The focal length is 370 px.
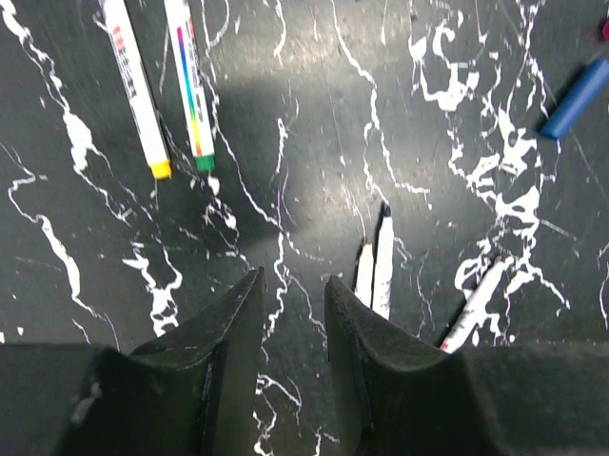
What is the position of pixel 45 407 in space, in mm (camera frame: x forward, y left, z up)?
(31, 21, -15)

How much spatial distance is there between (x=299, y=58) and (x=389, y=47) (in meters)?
0.045

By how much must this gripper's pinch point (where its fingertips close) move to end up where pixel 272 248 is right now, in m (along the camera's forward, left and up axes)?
(0.063, 0.012, 0.009)

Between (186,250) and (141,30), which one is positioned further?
(186,250)

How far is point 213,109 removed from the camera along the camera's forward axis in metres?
0.184

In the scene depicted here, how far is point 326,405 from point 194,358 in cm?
22.0

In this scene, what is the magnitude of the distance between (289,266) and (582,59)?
0.631 feet

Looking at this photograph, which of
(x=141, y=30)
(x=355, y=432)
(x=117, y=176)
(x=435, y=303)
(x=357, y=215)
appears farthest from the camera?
(x=435, y=303)

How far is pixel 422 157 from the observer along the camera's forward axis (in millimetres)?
204

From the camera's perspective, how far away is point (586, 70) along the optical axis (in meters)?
0.192

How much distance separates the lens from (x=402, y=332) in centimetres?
8.4

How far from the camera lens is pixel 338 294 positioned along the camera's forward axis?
0.113 m

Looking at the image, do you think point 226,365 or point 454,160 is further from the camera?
point 454,160

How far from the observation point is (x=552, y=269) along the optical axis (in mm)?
238

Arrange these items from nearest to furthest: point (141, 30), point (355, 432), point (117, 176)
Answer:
point (355, 432)
point (141, 30)
point (117, 176)

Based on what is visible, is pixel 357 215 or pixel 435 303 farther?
pixel 435 303

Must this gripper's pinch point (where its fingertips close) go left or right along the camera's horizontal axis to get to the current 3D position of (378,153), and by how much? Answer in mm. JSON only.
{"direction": "right", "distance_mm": 45}

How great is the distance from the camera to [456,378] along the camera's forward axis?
33 mm

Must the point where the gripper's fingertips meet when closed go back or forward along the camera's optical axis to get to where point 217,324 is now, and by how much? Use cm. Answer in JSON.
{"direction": "back", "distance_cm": 5.9}

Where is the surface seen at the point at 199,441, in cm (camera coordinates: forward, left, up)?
(6.5, 1.7, -3.7)

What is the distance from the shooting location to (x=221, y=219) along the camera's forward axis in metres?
0.204

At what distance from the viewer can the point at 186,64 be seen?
0.168m

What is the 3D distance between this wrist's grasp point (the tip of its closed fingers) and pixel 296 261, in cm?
6.8

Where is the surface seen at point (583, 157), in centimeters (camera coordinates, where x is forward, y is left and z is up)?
(21.4, -16.6, 4.3)

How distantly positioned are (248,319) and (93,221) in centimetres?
13.5

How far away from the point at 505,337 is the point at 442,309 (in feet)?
0.183

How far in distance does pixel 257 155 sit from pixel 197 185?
35mm
